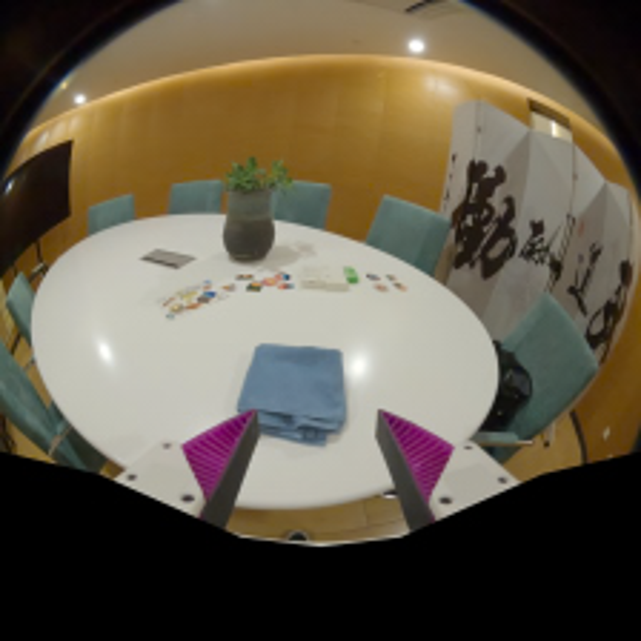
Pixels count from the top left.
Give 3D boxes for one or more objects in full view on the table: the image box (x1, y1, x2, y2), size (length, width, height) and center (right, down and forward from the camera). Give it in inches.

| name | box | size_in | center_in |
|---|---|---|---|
| folded blue cloth | [238, 343, 346, 446] | [7.3, 6.9, 2.2] | [-1.8, 5.1, 17.5] |

